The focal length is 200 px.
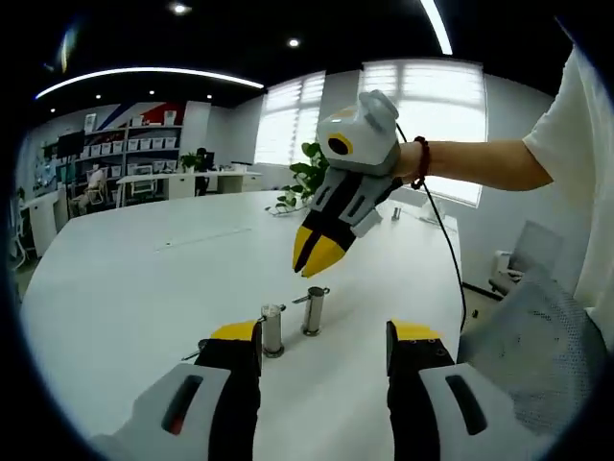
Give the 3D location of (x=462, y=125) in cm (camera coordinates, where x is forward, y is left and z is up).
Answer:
(163.2, -160.7, 123.1)

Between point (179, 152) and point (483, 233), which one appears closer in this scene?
point (483, 233)

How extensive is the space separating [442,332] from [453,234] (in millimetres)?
835

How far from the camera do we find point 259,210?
30.89 inches

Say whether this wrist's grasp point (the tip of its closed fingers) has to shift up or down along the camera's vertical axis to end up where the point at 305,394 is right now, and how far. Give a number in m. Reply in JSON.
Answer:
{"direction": "down", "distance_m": 0.097}

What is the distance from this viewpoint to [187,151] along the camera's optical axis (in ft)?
12.79

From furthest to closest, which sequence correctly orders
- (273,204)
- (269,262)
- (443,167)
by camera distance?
(273,204), (269,262), (443,167)

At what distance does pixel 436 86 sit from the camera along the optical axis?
5.534 ft

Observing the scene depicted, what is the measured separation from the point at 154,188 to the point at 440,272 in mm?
4364

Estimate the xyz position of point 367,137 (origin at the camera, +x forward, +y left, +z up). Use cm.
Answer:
(16.3, -4.2, 8.5)

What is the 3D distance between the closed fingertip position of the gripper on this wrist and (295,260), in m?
0.10

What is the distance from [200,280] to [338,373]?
260 mm

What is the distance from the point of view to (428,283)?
0.39 meters

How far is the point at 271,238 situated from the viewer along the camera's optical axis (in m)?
0.53

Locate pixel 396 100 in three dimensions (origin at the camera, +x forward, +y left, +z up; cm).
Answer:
(206.7, -97.5, 172.1)

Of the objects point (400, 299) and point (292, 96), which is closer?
point (400, 299)

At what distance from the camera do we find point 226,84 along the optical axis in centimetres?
353.0

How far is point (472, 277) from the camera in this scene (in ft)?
5.92

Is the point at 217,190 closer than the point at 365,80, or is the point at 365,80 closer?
the point at 365,80

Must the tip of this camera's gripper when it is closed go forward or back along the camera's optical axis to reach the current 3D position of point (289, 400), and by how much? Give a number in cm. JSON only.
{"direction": "forward", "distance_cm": 2.7}

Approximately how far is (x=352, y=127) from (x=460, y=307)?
0.37m

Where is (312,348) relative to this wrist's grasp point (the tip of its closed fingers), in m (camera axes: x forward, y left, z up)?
(0.098, 0.014, -0.077)

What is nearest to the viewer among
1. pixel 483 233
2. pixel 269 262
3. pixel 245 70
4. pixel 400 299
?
pixel 400 299

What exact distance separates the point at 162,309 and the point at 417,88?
291.7 cm

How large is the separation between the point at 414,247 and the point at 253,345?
63.8 cm

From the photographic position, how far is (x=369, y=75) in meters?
2.19

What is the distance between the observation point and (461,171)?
200mm
